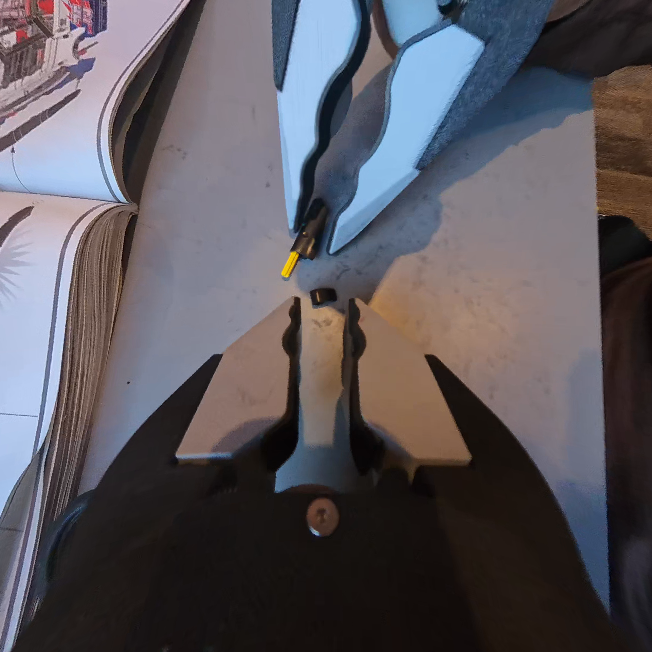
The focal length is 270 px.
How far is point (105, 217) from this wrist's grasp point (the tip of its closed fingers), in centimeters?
12.7

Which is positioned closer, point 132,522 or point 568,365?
point 132,522

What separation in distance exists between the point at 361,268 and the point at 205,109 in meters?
0.155

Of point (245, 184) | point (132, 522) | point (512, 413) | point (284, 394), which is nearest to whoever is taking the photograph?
point (132, 522)

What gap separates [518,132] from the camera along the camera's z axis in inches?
7.30

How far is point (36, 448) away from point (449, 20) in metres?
0.239

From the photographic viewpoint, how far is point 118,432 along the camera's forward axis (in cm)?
15.0

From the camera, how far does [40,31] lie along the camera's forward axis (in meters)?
0.192

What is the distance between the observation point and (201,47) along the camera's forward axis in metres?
0.197

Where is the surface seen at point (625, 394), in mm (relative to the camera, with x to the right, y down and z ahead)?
(167, 38, 153)

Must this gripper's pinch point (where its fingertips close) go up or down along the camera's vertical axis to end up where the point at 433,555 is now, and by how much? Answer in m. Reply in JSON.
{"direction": "down", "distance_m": 0.053}

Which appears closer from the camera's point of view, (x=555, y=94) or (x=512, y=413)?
(x=512, y=413)

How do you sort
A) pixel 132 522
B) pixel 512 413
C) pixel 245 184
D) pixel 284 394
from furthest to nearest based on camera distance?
pixel 245 184
pixel 512 413
pixel 284 394
pixel 132 522

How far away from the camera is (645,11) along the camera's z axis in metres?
0.154

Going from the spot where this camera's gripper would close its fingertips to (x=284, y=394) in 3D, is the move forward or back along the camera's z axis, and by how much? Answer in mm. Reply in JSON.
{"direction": "back", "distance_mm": 73}

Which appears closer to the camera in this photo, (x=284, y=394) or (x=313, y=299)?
(x=284, y=394)

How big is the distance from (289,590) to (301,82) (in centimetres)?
16.0

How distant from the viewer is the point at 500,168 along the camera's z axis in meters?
0.181

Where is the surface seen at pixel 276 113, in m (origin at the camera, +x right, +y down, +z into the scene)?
(-0.034, -0.146, 0.187)

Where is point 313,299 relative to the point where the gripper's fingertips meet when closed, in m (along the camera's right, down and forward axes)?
(-0.007, 0.000, 0.008)

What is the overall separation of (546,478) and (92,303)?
25.9 cm

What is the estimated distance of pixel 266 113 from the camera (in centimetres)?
18.7

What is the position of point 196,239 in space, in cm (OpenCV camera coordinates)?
(-8.1, -5.4, 17.1)

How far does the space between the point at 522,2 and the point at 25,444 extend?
0.255 m

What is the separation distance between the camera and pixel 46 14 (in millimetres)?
196

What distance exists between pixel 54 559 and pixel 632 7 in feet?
1.310

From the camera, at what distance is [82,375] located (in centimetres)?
14.2
